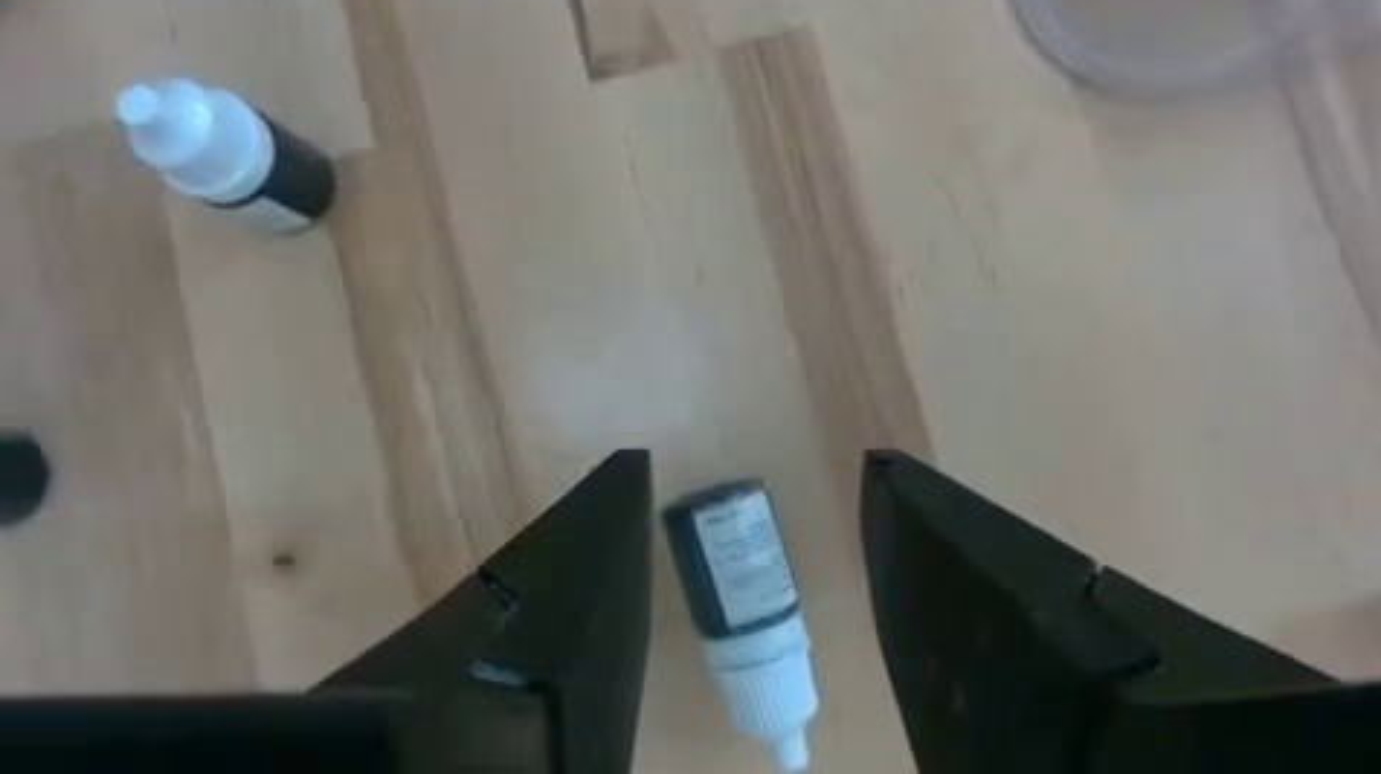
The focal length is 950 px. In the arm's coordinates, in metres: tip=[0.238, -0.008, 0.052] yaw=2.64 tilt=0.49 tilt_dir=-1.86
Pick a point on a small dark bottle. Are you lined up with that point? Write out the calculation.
Small dark bottle: at (735, 569)
Where the gripper would land: (782, 484)
Error right in the image ≈ -0.007 m
Error up in the image ≈ -0.014 m
Image right, in the arm's axes = (cos(yaw), sin(yaw)) = (cos(2.64), sin(2.64)) = (-0.877, 0.481)
Image up, in the arm's axes = (-sin(yaw), cos(yaw)) = (-0.481, -0.877)
Move = error right × image right + error up × image up = -0.007 × (-0.877, 0.481) + (-0.014) × (-0.481, -0.877) = (0.013, 0.009) m
Target = tip + move = (0.238, -0.008) + (0.013, 0.009) = (0.251, 0.001) m
Distance to move = √(0.013² + 0.009²) = 0.016 m
Lined up (within 0.02 m)? 0.016 < 0.02, so yes
